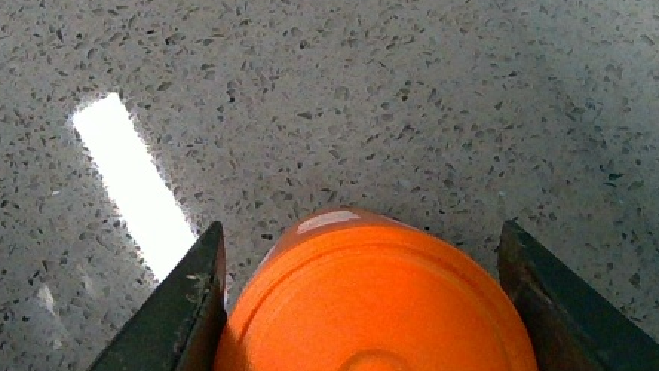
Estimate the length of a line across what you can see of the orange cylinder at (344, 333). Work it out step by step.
Physical span ~ 4.2 cm
Edge pixels: (223, 333), (527, 333)
Apparent span = 527 - 223 = 304 px
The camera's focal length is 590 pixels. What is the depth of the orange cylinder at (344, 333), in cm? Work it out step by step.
Depth = focal length * physical span / apparent span = 590 * 4.2 / 304 = 8.2 cm
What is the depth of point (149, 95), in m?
0.171
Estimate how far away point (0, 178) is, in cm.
16.8
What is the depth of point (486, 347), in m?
0.078
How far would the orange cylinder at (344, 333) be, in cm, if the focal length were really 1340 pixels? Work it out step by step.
Depth = focal length * physical span / apparent span = 1340 * 4.2 / 304 = 18.5 cm
